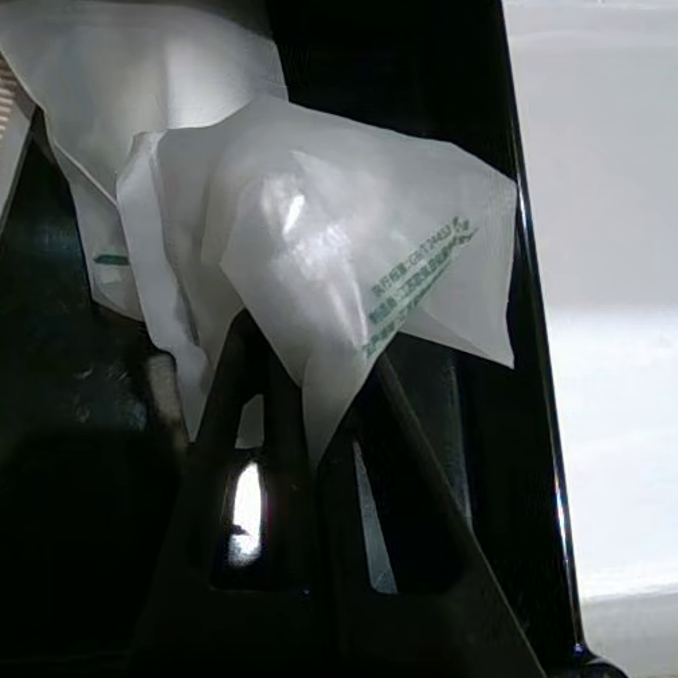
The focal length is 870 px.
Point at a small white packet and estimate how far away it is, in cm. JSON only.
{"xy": [137, 51], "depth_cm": 18.0}
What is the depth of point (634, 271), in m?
0.372
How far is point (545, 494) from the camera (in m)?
0.160
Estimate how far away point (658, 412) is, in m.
0.349
